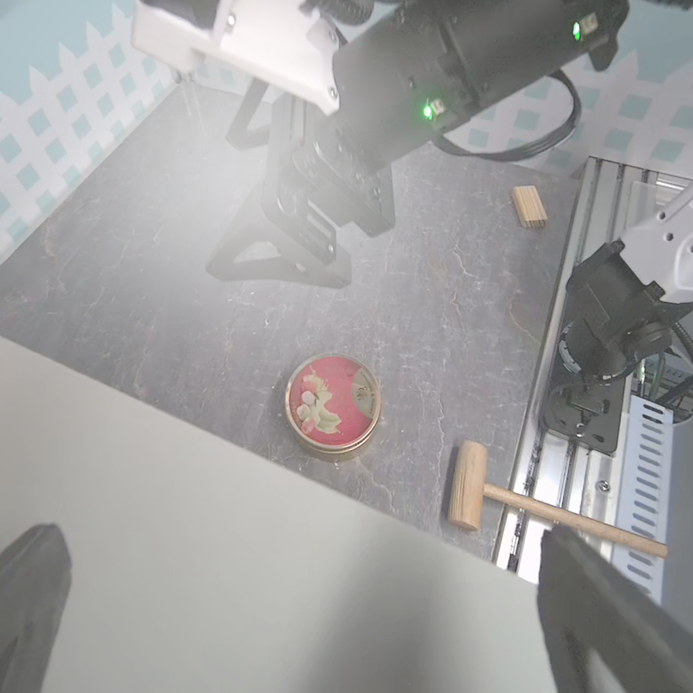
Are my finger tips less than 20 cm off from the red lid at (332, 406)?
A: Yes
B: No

B

